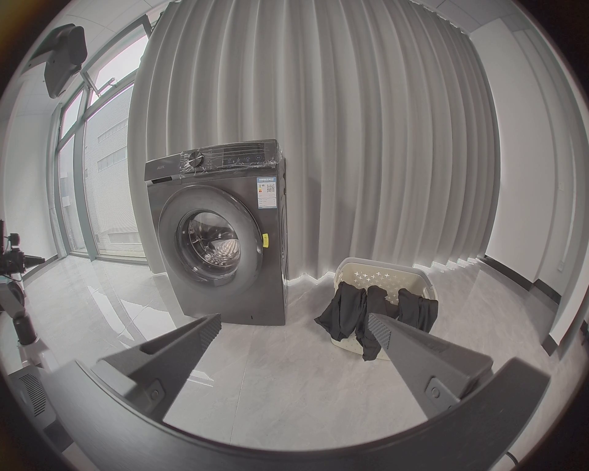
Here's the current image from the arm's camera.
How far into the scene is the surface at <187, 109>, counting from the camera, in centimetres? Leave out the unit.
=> 76.2
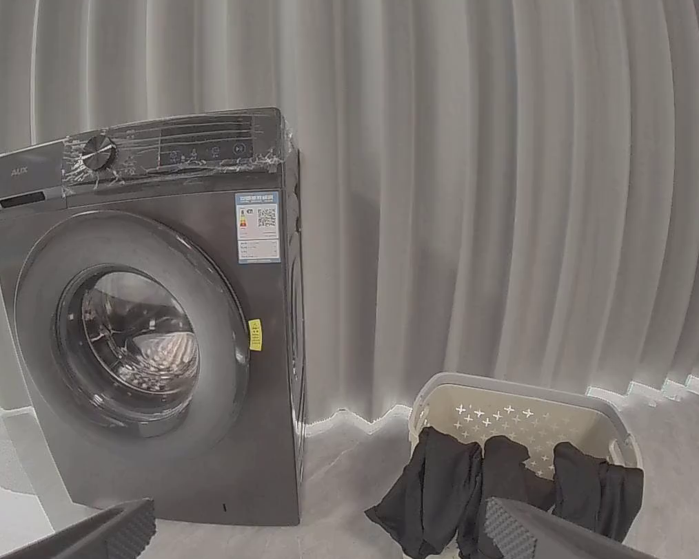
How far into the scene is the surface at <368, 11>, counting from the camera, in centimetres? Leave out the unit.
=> 87.2
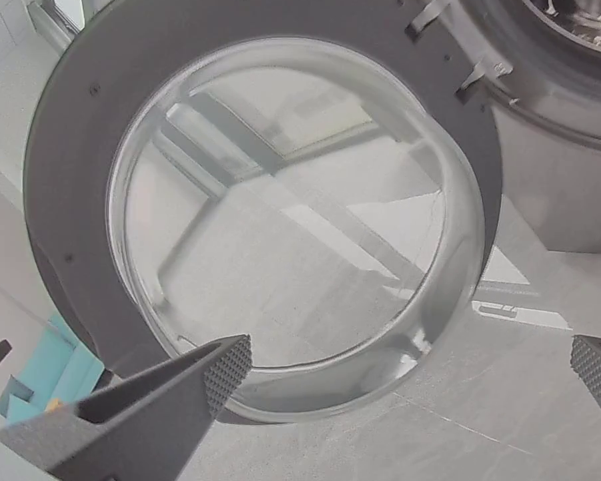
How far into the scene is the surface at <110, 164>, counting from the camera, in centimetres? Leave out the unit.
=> 26.1
